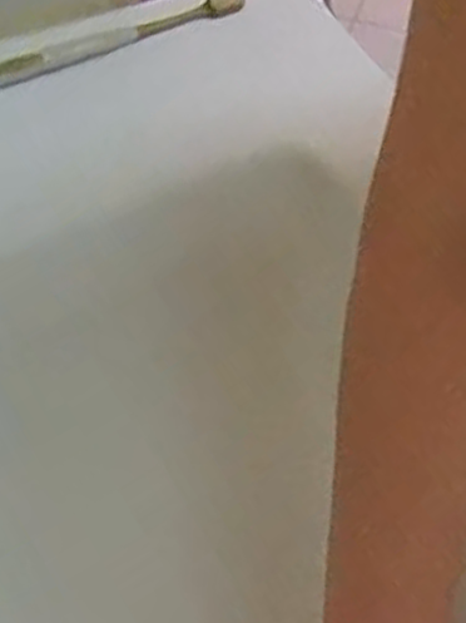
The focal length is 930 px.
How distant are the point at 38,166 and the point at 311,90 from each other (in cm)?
15.4

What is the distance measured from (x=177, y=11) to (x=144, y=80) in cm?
5.5

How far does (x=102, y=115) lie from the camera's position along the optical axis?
1.614 ft

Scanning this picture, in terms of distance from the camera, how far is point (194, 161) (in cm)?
48.8

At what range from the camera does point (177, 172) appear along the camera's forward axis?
48.6 cm

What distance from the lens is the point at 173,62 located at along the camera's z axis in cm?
51.2

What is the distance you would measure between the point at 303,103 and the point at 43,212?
0.507 ft

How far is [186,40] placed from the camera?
51.9 cm

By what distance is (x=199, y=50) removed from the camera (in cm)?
51.6

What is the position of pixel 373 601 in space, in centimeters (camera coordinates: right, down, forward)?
(6.0, 12.2, 40.2)

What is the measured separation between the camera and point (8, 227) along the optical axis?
0.457m

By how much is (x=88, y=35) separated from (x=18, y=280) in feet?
0.485

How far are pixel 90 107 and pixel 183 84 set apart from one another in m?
0.053

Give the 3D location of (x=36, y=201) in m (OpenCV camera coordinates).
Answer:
(-0.100, -0.056, 0.467)

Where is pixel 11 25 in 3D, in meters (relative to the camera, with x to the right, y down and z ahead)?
(-0.127, -0.164, 0.522)

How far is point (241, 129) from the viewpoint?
0.498m

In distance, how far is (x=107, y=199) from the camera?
472 millimetres
